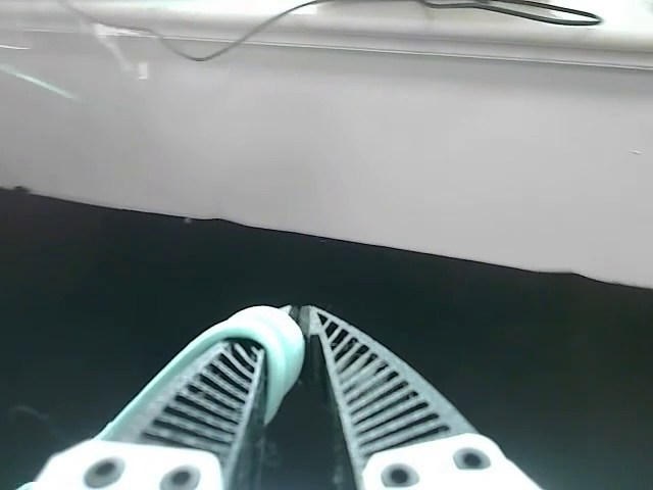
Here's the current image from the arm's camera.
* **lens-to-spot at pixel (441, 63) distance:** 31.2 centimetres.
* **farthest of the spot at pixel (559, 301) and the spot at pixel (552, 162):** The spot at pixel (559, 301).
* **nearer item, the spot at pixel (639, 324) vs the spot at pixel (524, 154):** The spot at pixel (524, 154).
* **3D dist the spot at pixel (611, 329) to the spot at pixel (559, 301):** 4.9 centimetres.
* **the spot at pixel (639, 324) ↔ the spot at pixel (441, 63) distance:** 30.4 centimetres.
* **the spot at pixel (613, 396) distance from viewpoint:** 39.3 centimetres.
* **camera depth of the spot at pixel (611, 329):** 42.5 centimetres.
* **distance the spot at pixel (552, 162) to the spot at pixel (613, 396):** 21.1 centimetres.
